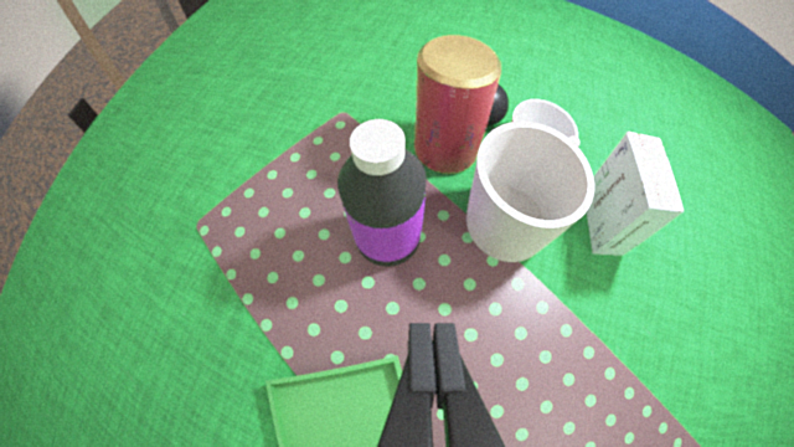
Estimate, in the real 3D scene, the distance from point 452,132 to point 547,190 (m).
0.103
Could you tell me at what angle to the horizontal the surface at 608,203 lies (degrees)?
90
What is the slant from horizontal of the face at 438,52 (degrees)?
0
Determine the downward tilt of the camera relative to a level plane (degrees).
65
